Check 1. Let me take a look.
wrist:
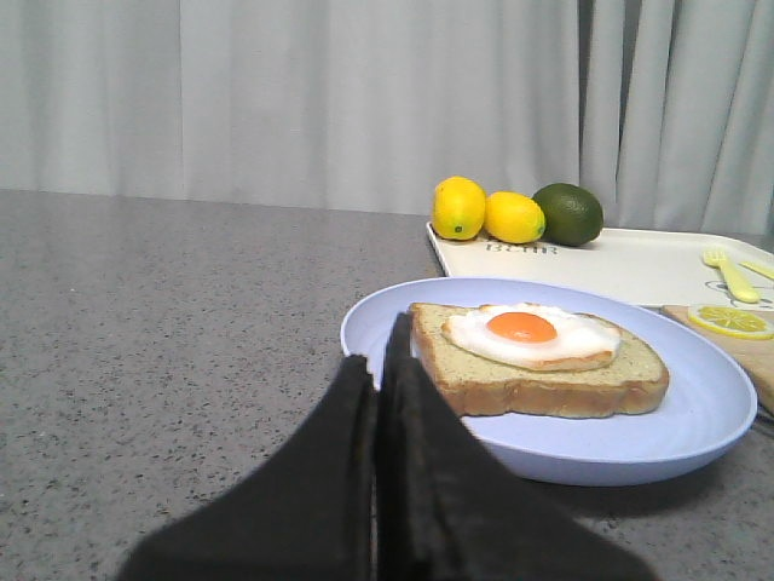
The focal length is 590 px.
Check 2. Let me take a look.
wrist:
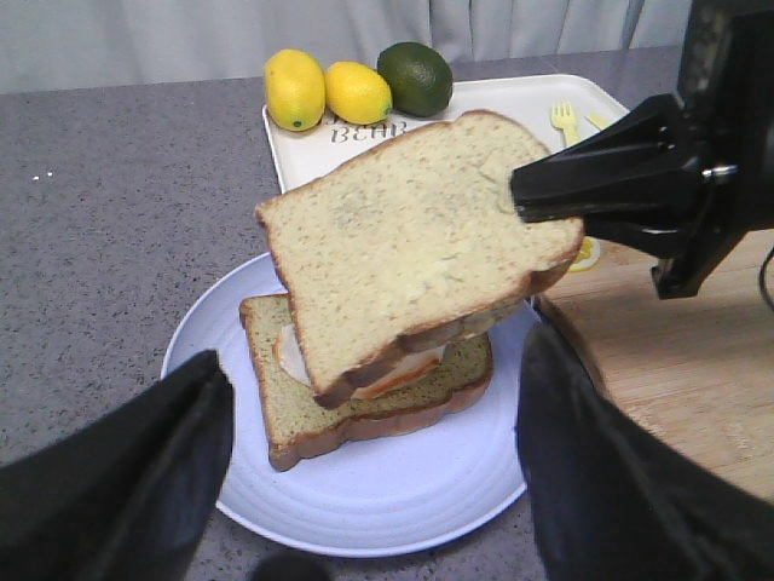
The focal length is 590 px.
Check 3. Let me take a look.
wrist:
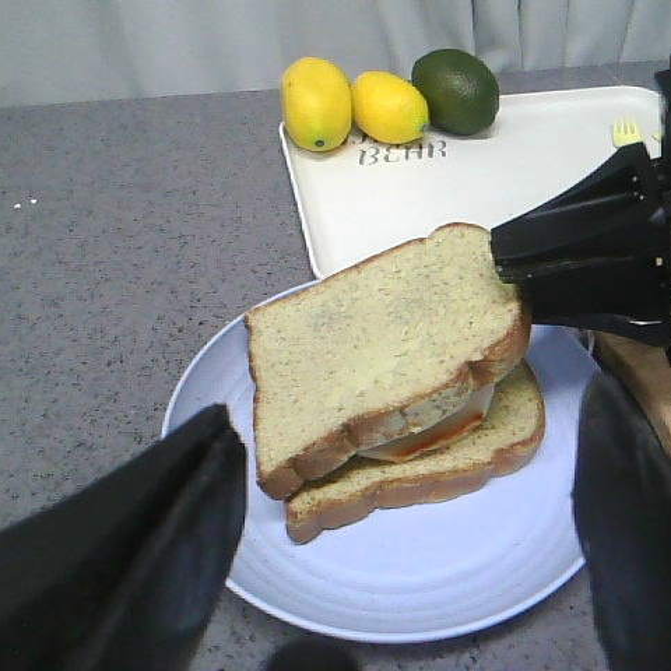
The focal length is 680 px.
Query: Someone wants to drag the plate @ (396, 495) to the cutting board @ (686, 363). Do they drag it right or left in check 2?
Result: Right.
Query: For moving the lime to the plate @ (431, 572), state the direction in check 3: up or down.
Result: Down.
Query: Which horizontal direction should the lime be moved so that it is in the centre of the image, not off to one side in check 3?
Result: Left.
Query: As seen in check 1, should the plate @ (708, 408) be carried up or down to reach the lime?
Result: Up.
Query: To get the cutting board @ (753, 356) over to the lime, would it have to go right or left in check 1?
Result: Left.
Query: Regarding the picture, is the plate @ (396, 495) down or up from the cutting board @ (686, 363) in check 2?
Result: Down.
